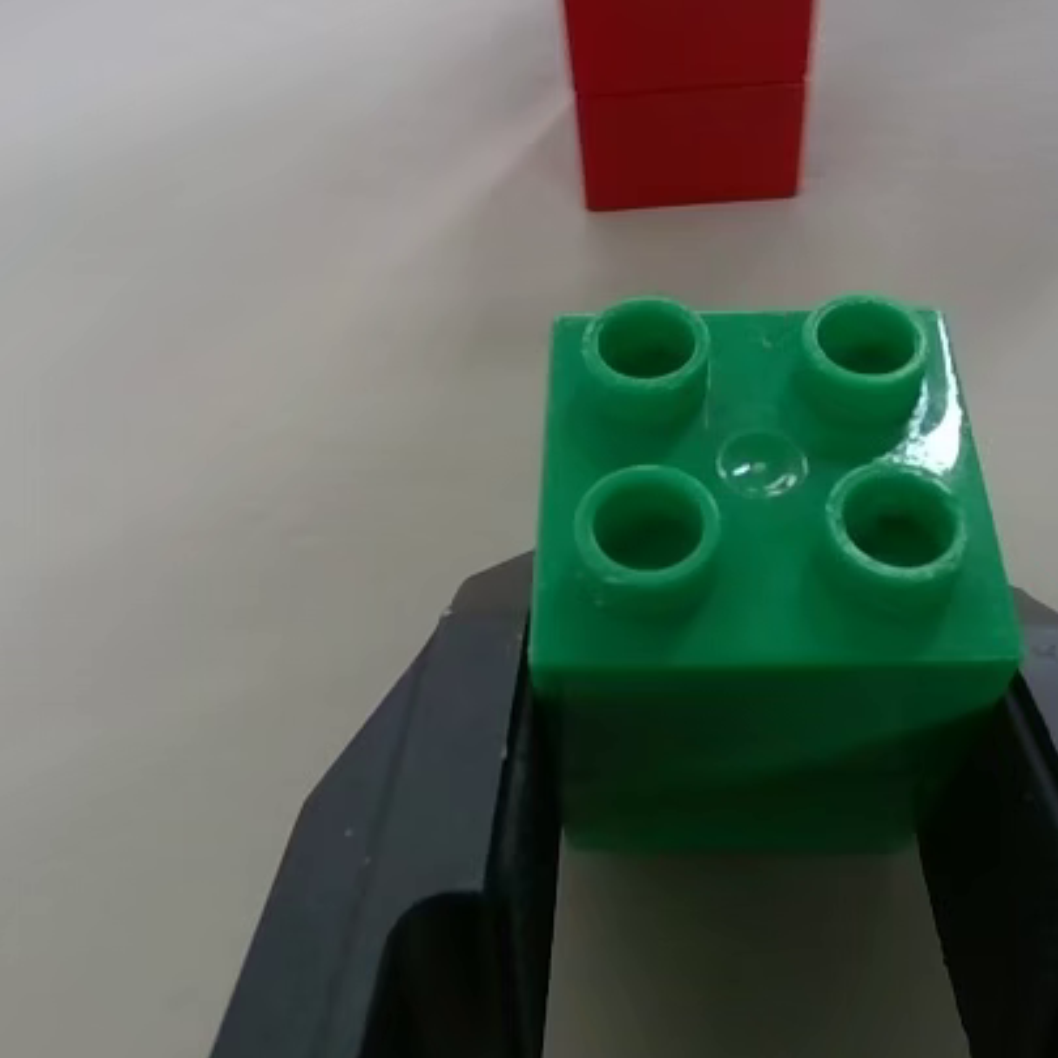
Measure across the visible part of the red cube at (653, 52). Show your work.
Actual size ≈ 3.1 cm
Endpoints: (568, 52), (808, 52)
Size in pixels = 808 - 568 = 240 px
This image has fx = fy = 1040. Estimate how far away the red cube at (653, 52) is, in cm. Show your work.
Depth = focal length · actual size / size in pixels = 1040 · 3.1 / 240 = 13.4 cm
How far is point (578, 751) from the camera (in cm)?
7.5
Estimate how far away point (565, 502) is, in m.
0.07
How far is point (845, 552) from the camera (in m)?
0.07
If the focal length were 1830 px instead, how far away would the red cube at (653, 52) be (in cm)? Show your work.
Depth = focal length · actual size / size in pixels = 1830 · 3.1 / 240 = 23.6 cm
